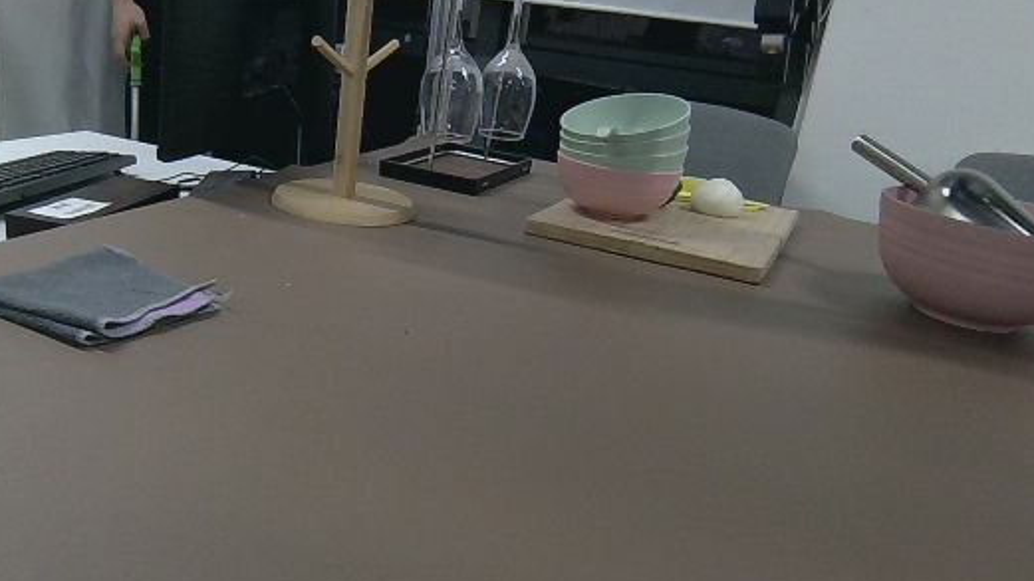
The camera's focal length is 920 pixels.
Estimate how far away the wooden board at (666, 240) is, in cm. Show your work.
Physical size ≈ 25.4 cm
Opposite edges: (534, 235), (782, 245)
Size in the image = √((782 − 534)² + (245 − 235)²) = 248 px
Depth = focal length × physical size / size in the image = 920 × 25.4 / 248 = 94.2 cm
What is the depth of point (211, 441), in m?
0.472
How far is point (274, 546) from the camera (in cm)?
39.5
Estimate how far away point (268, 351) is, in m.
0.587
